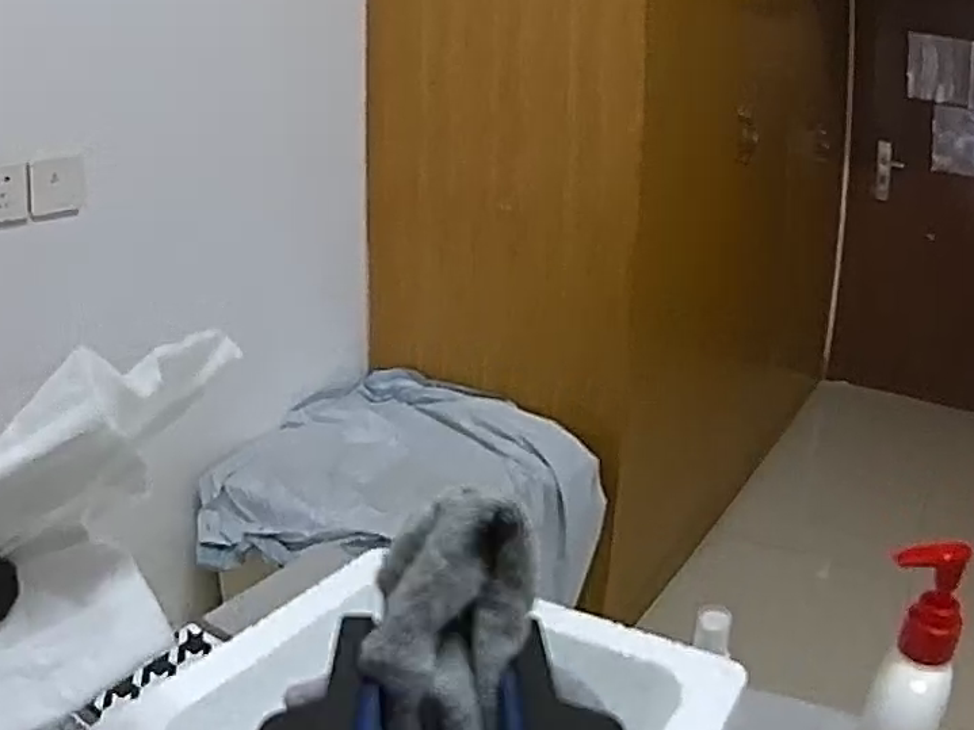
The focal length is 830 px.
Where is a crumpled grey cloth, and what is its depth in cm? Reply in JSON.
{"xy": [458, 630], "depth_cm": 10.5}
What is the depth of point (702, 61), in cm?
147.6
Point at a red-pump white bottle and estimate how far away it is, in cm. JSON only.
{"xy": [898, 710], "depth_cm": 30.3}
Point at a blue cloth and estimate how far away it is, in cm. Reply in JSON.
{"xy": [396, 454], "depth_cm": 145.5}
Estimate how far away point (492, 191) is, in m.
1.486
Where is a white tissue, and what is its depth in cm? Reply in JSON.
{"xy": [69, 454], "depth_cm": 16.7}
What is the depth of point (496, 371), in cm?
160.7
